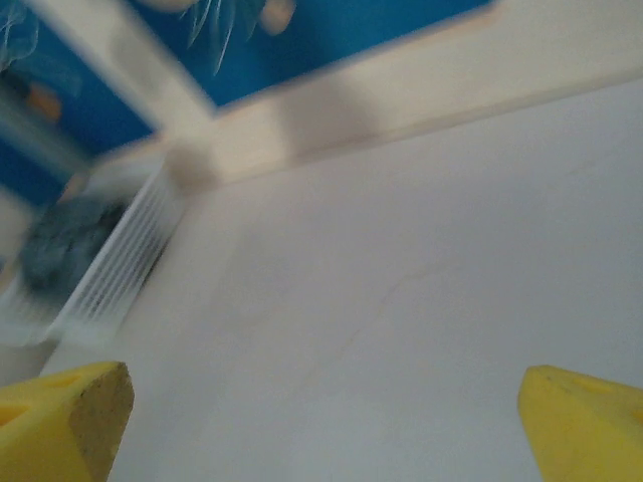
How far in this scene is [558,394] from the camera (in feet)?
0.263

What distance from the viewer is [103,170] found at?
81.3 cm

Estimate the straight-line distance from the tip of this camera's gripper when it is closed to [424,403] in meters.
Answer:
0.269

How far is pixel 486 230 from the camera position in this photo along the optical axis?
0.394 m

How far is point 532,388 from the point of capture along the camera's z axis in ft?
0.293

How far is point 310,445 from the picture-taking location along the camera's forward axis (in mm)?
355

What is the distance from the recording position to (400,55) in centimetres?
46.4

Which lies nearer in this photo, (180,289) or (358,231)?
(358,231)

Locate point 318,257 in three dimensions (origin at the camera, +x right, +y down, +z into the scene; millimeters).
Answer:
(-1, 21, 491)

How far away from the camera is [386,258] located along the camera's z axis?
0.436 metres

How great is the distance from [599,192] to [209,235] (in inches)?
20.80

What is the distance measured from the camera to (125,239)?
619 mm

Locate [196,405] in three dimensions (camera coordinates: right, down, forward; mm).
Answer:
(-142, 189, 452)

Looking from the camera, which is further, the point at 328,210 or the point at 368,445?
the point at 328,210

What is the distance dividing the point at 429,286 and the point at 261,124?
37.1 centimetres

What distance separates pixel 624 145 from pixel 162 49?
1.841ft

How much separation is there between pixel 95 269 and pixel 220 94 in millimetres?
314

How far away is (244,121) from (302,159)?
0.355ft

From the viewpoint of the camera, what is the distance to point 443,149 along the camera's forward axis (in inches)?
19.36

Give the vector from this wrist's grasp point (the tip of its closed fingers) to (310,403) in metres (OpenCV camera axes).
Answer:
(-0.010, 0.123, 0.286)

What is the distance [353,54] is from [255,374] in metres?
0.393

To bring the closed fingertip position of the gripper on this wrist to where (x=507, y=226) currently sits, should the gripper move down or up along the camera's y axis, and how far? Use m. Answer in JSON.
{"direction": "up", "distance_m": 0.048}

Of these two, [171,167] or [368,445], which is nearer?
[368,445]

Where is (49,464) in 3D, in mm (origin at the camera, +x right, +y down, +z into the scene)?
(-48, 39, 69)

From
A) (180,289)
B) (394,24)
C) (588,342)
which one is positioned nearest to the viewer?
(588,342)

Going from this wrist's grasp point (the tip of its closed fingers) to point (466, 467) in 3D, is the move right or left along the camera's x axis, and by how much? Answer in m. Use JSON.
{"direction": "right", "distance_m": 0.106}

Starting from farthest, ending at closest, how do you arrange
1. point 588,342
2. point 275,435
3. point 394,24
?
point 394,24
point 275,435
point 588,342
